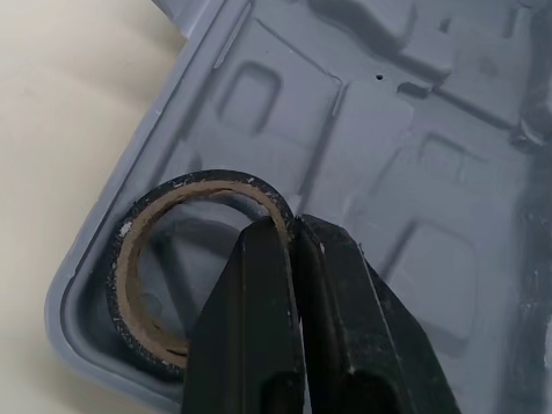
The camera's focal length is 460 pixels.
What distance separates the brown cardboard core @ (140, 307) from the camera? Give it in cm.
9.3 cm.
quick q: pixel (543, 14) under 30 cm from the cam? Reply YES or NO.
YES.
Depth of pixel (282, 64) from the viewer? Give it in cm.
13.0 cm.
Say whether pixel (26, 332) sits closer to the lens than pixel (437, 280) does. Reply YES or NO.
YES.
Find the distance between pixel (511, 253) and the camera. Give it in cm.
13.3 cm.
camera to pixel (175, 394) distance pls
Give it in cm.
8.6 cm.
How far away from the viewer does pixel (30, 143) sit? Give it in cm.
11.2 cm.
